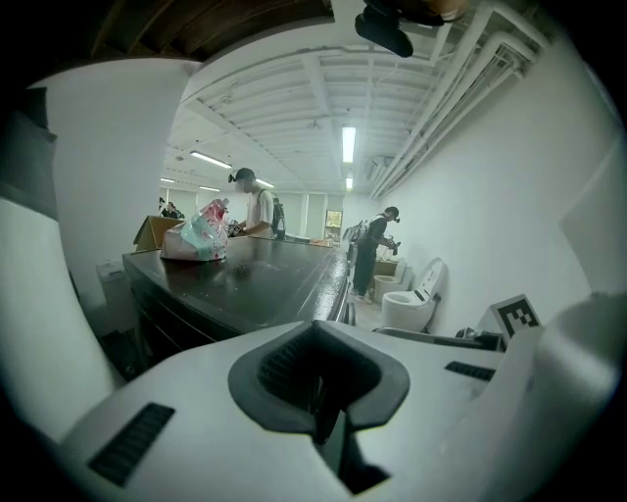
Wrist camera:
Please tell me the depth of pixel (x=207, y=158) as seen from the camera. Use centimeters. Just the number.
270.9
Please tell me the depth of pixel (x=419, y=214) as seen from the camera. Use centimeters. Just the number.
237.0
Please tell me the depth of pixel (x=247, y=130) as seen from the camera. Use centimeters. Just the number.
227.9
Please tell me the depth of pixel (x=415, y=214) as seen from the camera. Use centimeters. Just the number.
252.7
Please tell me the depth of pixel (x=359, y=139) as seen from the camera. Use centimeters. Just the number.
243.4
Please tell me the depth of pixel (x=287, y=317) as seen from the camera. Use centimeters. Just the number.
15.9
